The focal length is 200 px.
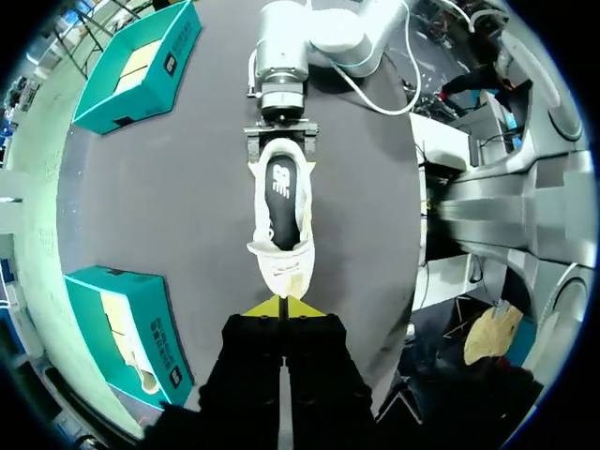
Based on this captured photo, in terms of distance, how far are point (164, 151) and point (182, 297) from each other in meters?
0.345

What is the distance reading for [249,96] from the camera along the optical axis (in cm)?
30.2

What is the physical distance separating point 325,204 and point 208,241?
255mm

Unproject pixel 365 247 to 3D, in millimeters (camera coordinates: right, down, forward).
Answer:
(156, 49, 408)

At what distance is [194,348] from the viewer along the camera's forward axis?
39.4 cm

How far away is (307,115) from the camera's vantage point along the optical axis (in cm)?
38.9

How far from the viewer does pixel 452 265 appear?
0.663 metres

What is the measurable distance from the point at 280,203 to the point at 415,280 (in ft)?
1.264

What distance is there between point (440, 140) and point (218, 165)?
2.873 feet

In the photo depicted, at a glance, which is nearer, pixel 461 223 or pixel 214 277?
pixel 214 277

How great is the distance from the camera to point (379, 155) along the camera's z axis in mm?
402

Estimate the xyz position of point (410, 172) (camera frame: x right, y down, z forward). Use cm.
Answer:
(28.4, -12.6, 40.8)

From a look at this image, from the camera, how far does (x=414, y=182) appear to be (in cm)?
41.0

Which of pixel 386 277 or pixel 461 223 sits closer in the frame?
pixel 386 277

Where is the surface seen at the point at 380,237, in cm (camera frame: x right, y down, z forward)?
(19.3, 3.0, 41.0)

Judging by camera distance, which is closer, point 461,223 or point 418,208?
point 418,208

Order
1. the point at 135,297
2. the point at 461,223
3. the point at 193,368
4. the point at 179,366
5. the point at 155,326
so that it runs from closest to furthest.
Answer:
the point at 135,297, the point at 155,326, the point at 179,366, the point at 193,368, the point at 461,223

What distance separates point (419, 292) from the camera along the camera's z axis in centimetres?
65.4

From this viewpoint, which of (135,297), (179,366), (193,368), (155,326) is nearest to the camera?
(135,297)

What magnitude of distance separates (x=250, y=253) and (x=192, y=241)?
13.1 cm

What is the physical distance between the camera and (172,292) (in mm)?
386

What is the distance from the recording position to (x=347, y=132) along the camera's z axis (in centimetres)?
39.6

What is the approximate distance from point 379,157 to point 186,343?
2.165 feet
